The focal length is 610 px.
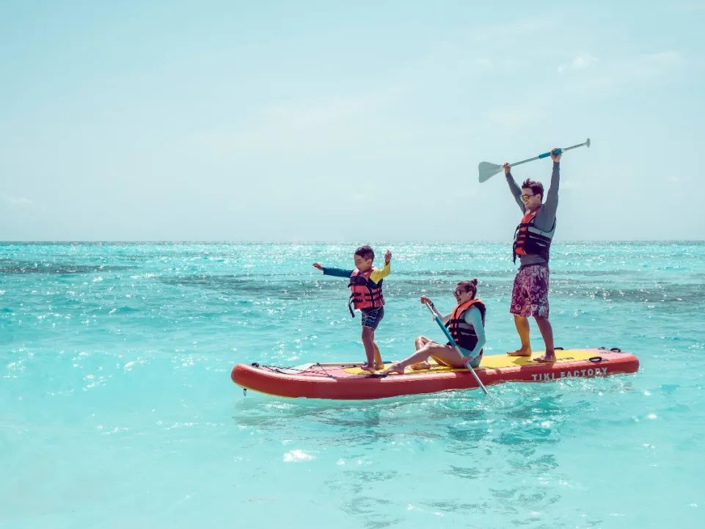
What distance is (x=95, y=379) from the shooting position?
26.0 ft

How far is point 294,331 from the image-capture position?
1213 cm

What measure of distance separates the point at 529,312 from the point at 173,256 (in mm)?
60556

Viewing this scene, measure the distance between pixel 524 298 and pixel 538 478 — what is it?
2862 millimetres

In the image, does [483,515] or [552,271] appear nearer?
[483,515]

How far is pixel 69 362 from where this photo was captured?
8831mm

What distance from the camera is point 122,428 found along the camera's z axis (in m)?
5.89

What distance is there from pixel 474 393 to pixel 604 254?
6733cm

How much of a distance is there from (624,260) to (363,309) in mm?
48575

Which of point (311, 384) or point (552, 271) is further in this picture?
point (552, 271)

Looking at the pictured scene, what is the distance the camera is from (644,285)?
78.4 ft

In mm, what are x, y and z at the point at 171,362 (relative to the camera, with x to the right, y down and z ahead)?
(-2648, 1427, 8889)

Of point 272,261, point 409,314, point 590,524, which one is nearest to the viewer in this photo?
point 590,524

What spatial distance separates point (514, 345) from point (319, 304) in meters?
7.52

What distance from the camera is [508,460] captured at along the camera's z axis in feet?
15.8

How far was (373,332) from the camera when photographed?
21.8 ft

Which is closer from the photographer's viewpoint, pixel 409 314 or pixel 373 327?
pixel 373 327

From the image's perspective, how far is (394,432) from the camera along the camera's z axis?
5.50 metres

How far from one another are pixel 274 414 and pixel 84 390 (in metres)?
2.73

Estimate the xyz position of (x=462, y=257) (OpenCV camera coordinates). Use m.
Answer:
(10.90, -0.65, 59.85)

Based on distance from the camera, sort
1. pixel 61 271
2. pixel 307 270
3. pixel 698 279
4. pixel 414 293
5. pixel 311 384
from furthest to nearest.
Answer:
pixel 307 270 → pixel 61 271 → pixel 698 279 → pixel 414 293 → pixel 311 384

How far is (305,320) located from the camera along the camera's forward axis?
13.7 meters

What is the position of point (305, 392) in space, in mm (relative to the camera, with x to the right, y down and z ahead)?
(-494, 1352, 6382)
